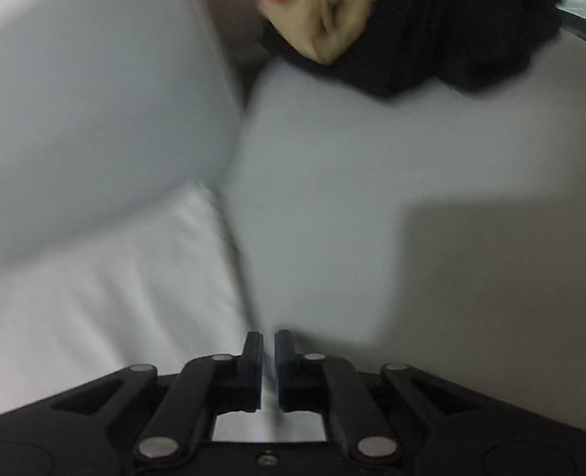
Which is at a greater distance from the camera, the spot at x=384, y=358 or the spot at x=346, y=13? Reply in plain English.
The spot at x=346, y=13 sits farther back.
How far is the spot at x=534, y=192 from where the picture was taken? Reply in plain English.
Depth: 0.110 m.
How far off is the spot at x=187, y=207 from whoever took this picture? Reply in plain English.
Around 0.259 m.
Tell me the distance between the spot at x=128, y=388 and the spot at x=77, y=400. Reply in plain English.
I get 0.013 m.
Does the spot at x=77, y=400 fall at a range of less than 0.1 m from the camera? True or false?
true
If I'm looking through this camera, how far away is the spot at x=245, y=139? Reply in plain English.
The spot at x=245, y=139 sits about 0.262 m away.
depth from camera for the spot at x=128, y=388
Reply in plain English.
0.073 m from the camera.
